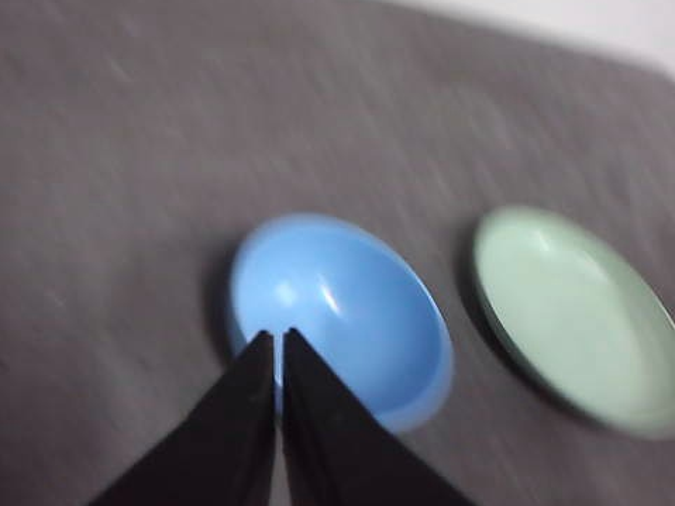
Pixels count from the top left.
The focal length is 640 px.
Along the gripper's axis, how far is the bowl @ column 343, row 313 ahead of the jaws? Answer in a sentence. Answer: To be level with the bowl @ column 343, row 313, the gripper must still advance 26.0 cm.
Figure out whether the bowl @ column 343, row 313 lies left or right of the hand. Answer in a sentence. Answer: To center on the bowl @ column 343, row 313, the arm must translate right.
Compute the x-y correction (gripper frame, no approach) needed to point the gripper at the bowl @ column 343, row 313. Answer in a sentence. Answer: To line the gripper up with the bowl @ column 343, row 313 in its own frame, it should move 4.0 cm right and 14.8 cm down.
